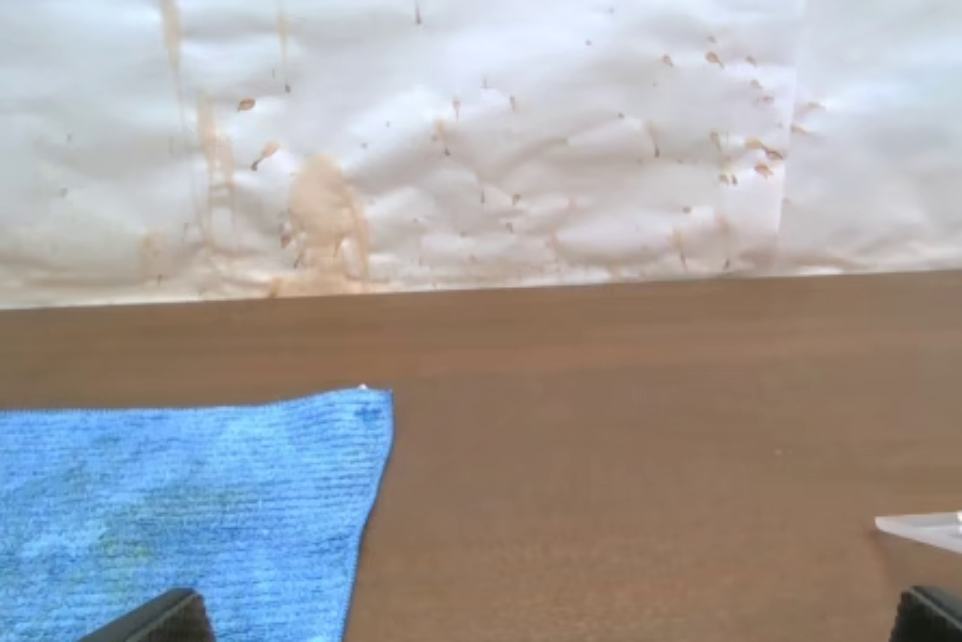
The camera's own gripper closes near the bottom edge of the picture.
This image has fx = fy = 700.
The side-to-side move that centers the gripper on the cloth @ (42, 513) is 274 mm left.
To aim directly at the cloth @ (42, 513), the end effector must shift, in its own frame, down.
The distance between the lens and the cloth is 366 mm.
